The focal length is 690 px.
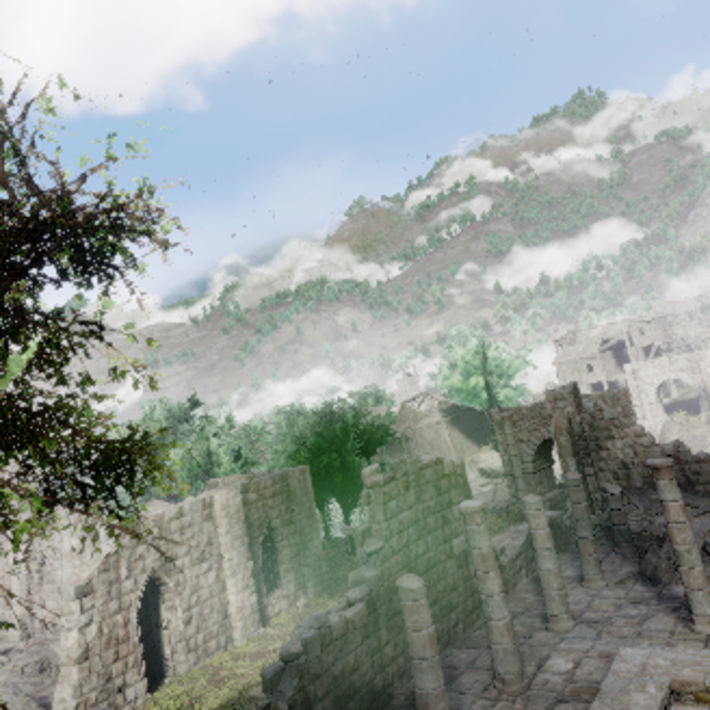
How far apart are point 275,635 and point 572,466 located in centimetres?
1403

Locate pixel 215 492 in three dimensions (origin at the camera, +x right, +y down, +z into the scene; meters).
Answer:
(-5.95, 5.62, 29.92)

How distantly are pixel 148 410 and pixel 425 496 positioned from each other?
38.1 meters

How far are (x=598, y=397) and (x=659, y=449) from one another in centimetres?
1027

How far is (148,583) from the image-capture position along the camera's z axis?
27514 millimetres

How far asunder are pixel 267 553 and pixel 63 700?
42.4ft

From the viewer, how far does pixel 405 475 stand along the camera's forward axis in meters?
19.5

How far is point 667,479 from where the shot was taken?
695 inches

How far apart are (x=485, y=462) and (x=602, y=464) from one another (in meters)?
40.7

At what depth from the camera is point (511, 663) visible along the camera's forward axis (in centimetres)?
1656

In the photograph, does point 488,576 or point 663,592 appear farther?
point 663,592

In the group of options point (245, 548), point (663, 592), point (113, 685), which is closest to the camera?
point (663, 592)

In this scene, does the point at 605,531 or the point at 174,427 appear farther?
the point at 174,427

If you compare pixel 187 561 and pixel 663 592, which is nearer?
pixel 663 592

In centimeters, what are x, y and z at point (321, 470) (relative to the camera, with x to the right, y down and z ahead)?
(-204, 641, 4094)

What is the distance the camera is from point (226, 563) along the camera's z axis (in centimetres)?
2949

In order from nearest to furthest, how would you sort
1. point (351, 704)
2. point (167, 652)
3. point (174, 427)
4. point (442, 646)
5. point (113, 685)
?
1. point (351, 704)
2. point (442, 646)
3. point (113, 685)
4. point (167, 652)
5. point (174, 427)

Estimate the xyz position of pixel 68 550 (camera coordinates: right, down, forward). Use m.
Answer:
(-14.11, 9.39, 34.82)

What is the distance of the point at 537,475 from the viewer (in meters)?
43.0

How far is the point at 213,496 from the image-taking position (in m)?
29.7

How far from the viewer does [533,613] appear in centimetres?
2112

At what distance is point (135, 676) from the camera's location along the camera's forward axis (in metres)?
25.3

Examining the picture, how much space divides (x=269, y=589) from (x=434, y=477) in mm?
16918
